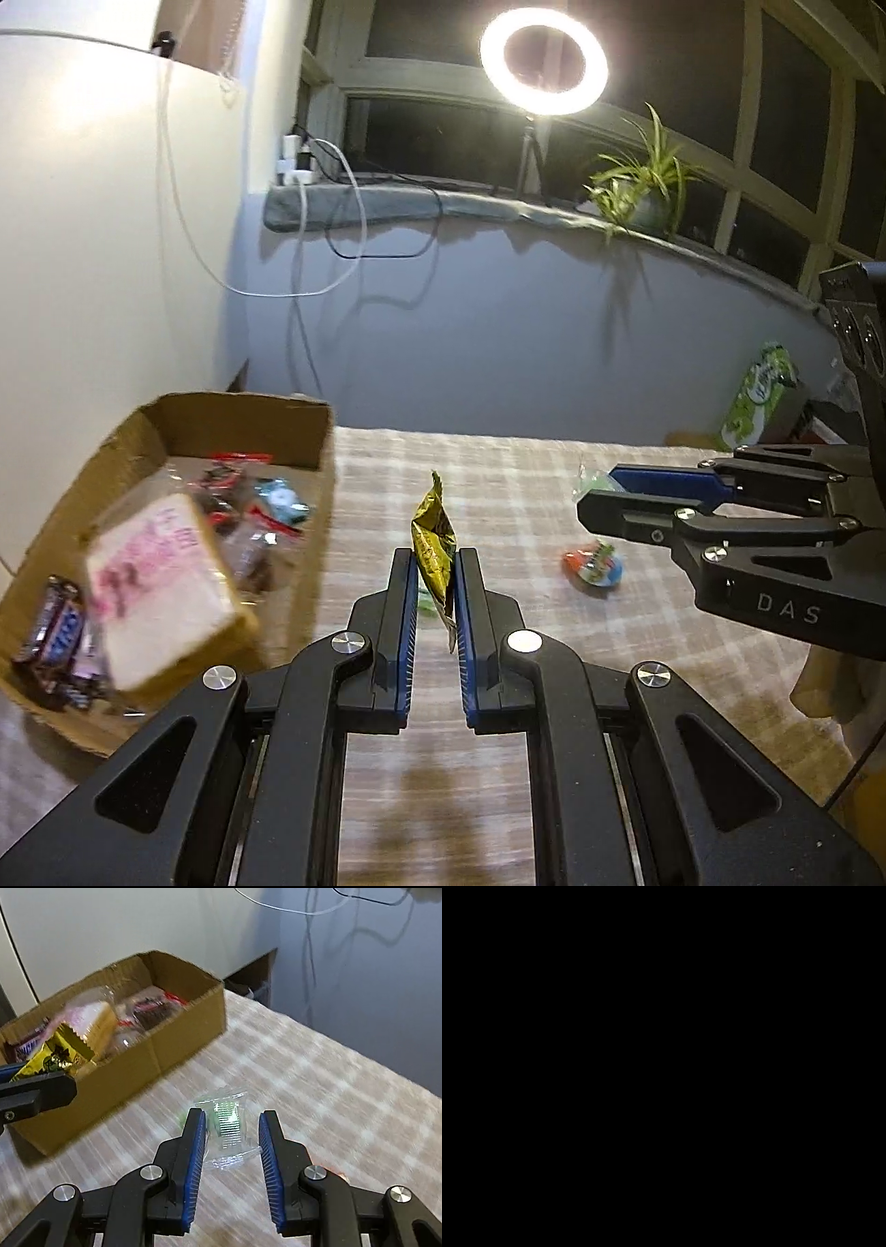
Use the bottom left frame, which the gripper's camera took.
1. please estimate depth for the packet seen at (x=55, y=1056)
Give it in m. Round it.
0.13
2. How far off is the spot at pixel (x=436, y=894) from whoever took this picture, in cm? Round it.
37
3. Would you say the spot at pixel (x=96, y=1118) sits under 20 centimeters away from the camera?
no
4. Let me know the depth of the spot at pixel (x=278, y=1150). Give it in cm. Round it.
9
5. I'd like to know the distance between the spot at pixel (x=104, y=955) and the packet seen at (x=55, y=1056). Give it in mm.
345
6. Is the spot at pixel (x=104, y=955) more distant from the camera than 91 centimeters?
no
